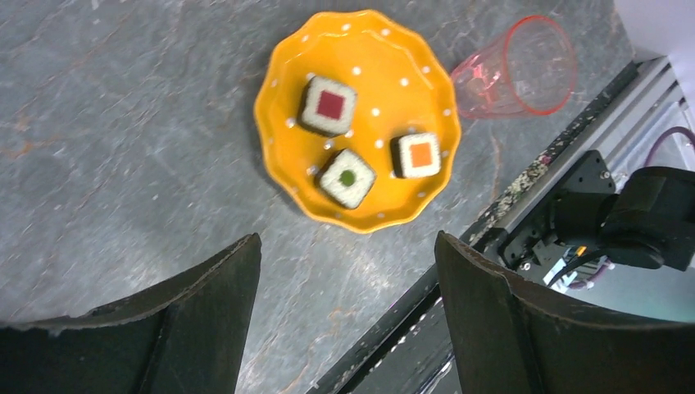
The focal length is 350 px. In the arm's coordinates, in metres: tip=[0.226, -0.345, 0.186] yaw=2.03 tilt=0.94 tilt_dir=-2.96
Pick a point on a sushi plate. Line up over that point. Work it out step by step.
Sushi plate: at (353, 48)
Going straight down, the gripper lands at: (280, 221)
Gap right in the picture: about 0.064 m
Gap up in the picture: about 0.156 m
Picture right, in the arm's axes = (cos(yaw), sin(yaw)) = (cos(2.03), sin(2.03)) = (-0.443, 0.896)
Picture up, in the arm's axes = (-sin(yaw), cos(yaw)) = (-0.896, -0.443)
Move = gap right * picture right + gap up * picture up = 0.064 * (-0.443, 0.896) + 0.156 * (-0.896, -0.443) = (-0.168, -0.012) m
Target = tip + move = (0.226, -0.345) + (-0.168, -0.012) = (0.058, -0.357) m
Length of the move = sqrt((-0.168)^2 + (-0.012)^2) = 0.168 m
Lined up before moving (within 0.02 m)? 0.168 >= 0.02, so no
